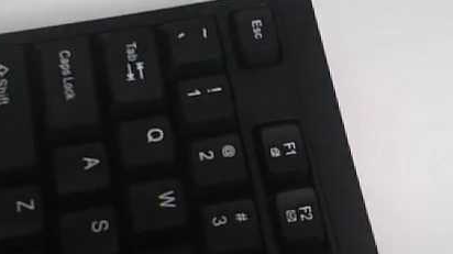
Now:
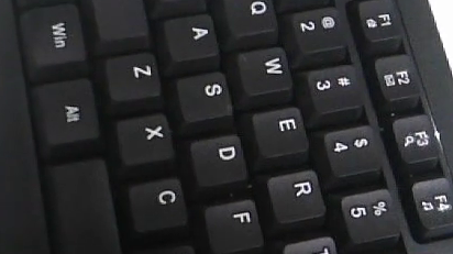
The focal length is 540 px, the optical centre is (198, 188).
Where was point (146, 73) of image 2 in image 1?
[29, 207]
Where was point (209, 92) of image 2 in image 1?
[95, 229]
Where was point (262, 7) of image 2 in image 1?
[159, 134]
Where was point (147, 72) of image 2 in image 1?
[31, 205]
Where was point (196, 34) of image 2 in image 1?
[86, 164]
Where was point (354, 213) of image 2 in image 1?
out of view
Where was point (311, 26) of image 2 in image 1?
[210, 156]
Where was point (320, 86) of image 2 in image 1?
[216, 222]
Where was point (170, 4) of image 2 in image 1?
[62, 132]
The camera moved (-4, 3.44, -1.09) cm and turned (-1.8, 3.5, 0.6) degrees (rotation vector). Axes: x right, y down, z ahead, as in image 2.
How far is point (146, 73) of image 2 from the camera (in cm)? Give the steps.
Same point in image 1: (29, 207)
Lens distortion: small
Without the rotation = (29, 207) rotated by (1.8, -3.5, -0.6) degrees = (-8, 192)
Shift in x = -8 − 146 = -154 px
Pixels from centre = -8 − 198 = -206 px
Depth = (focal length × move right − pixels from centre × move ahead) ÷ shift = (540 × (-4) − (-206) × (-1.09)) ÷ (-154) = (-2160 − 224.54) ÷ (-154) = -2384.54 ÷ (-154) = 15.5 cm
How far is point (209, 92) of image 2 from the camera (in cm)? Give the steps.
Same point in image 1: (95, 229)
Lens distortion: small
Without the rotation = (95, 229) rotated by (1.8, -3.5, -0.6) degrees = (61, 214)
Shift in x = 61 − 209 = -148 px
Pixels from centre = 61 − 198 = -137 px
Depth = (focal length × move right − pixels from centre × move ahead) ÷ shift = (540 × (-4) − (-137) × (-1.09)) ÷ (-148) = (-2160 − 149.33) ÷ (-148) = -2309.33 ÷ (-148) = 15.6 cm
